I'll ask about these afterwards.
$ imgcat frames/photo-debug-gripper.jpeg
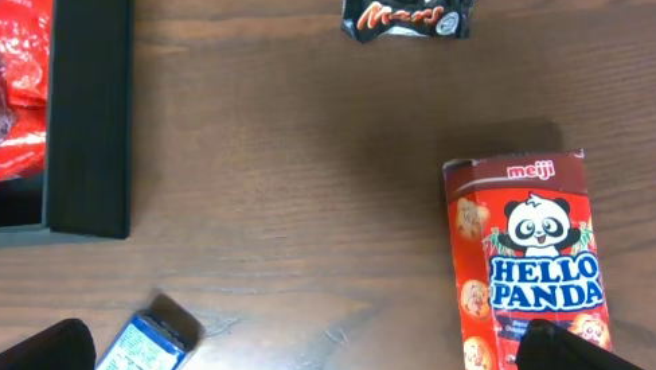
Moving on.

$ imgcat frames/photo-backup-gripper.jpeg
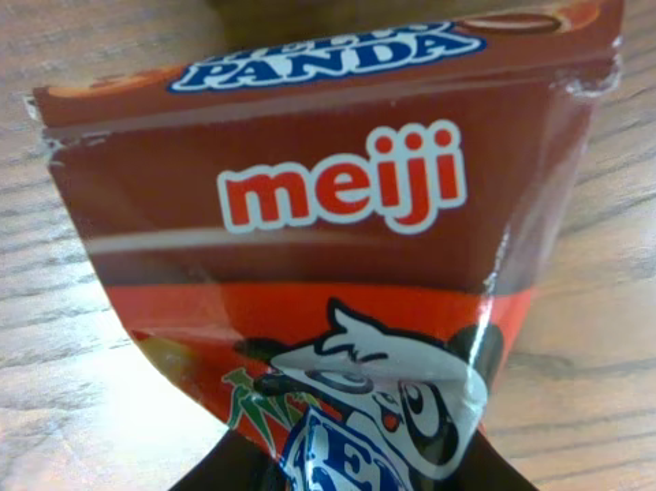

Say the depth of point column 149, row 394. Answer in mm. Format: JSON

{"estimate_mm": 133}

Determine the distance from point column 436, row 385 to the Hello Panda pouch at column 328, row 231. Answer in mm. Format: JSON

{"estimate_mm": 26}

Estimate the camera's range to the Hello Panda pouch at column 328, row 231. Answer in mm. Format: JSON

{"estimate_mm": 55}

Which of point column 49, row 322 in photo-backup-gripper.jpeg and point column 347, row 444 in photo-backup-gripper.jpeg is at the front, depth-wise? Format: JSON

{"estimate": "point column 347, row 444 in photo-backup-gripper.jpeg"}

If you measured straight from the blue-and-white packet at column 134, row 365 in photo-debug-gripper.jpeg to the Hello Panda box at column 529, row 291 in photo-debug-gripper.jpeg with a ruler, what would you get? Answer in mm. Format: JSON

{"estimate_mm": 216}

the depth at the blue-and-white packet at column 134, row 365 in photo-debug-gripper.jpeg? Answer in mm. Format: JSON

{"estimate_mm": 235}

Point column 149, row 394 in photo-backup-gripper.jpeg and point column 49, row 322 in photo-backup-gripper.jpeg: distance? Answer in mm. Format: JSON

{"estimate_mm": 34}

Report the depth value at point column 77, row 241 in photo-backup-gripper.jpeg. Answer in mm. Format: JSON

{"estimate_mm": 112}

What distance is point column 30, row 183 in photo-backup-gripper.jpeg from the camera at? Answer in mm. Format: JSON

{"estimate_mm": 105}

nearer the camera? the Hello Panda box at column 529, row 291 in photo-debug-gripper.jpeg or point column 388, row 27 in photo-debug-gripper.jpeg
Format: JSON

{"estimate": "Hello Panda box at column 529, row 291 in photo-debug-gripper.jpeg"}

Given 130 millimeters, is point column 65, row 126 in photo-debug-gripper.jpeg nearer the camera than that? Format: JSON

{"estimate": false}

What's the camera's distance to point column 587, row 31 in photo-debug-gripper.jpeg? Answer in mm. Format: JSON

{"estimate_mm": 295}

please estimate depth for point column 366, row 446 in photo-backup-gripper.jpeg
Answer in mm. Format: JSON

{"estimate_mm": 61}

